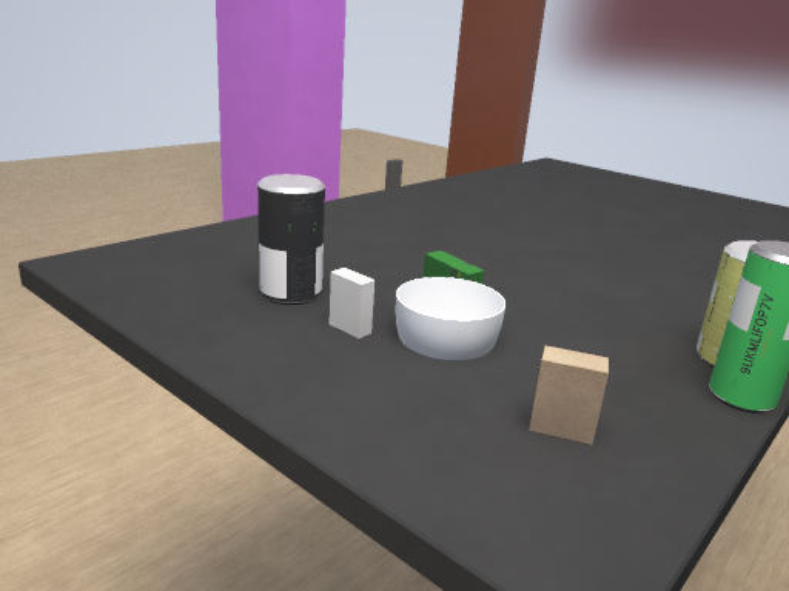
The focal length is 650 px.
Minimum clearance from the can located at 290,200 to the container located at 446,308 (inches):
3.8 inches
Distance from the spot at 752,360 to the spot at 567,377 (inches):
6.7 inches
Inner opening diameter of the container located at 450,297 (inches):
3.9 inches
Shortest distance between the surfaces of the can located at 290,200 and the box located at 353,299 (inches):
1.9 inches
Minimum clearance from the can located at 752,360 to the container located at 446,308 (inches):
7.2 inches
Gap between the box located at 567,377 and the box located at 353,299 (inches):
7.1 inches
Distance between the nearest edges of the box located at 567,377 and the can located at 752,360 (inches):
5.1 inches
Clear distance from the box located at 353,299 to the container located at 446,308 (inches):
0.8 inches
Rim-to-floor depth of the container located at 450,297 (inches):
1.4 inches
